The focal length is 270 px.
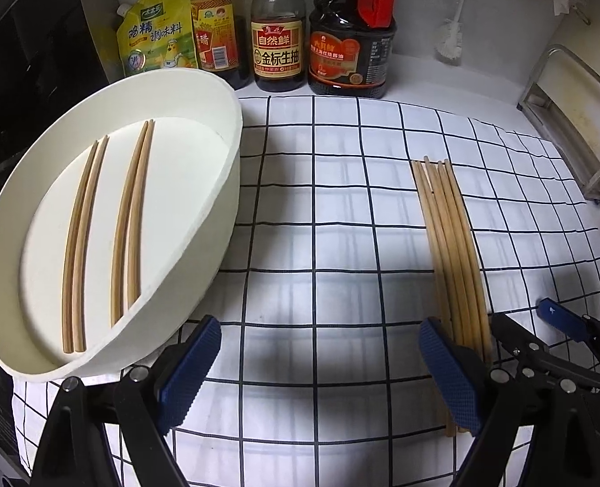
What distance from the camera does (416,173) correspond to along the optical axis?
234mm

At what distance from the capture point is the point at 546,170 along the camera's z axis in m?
0.24

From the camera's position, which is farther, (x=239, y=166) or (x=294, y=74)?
(x=294, y=74)

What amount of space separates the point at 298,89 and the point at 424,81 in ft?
0.66

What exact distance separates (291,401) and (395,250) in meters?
0.13

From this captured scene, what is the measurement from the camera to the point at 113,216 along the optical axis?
191 millimetres

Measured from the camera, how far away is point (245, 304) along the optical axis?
7.12 inches

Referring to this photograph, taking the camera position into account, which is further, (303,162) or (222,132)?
(303,162)

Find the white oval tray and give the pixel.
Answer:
(227, 196)

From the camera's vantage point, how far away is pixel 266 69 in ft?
0.92

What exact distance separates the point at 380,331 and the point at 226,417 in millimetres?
117

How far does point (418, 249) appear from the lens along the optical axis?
0.20 m

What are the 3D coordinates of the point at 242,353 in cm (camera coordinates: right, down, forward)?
(-3.8, 7.1, 16.5)

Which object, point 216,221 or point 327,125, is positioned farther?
point 327,125

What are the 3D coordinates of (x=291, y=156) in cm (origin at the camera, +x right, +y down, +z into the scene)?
(-0.9, -8.1, 24.7)

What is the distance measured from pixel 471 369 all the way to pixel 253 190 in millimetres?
204

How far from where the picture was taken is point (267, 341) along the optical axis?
0.17m

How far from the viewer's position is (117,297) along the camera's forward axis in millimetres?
157
